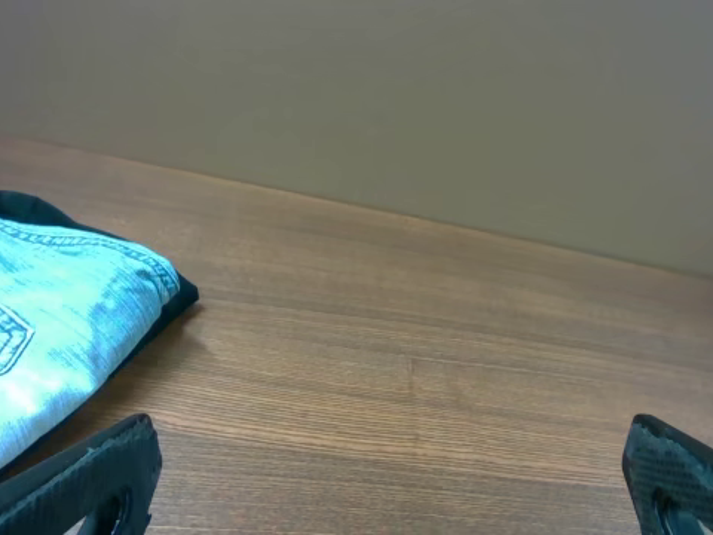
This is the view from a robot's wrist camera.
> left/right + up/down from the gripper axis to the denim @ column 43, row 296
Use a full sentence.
Move the gripper 20.4 cm to the left and 6.4 cm down.
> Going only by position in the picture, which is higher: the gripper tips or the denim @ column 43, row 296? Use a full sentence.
In the picture, the denim @ column 43, row 296 appears higher than the gripper tips.
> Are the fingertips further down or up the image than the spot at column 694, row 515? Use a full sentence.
In the image, the fingertips appear further up.
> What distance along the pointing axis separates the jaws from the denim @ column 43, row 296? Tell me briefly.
16.9 cm along the approach axis.
